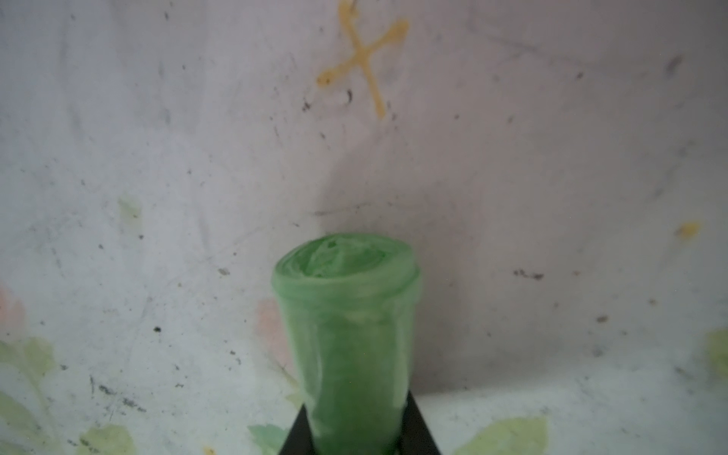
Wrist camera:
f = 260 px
Q: how far is the spot at pixel (203,25) from the spot at pixel (638,330) in real life
A: 5.9 inches.
Q: Can you tell how far the spot at pixel (638,330) is from the camera?
A: 3.0 inches.
Q: Guess how far the spot at pixel (165,185) is from the lens.
A: 3.4 inches.
Q: Is the spot at pixel (653,400) in excess of 1 inch from the lens?
A: Yes.
Q: How much distance separates the camera from the spot at pixel (63,169)?
A: 3.6 inches.
Q: What distance is the spot at pixel (91,248) from the camera at?
A: 3.9 inches.
Q: From this vantage point, how far off is the spot at pixel (267,220)?
A: 3.3 inches.
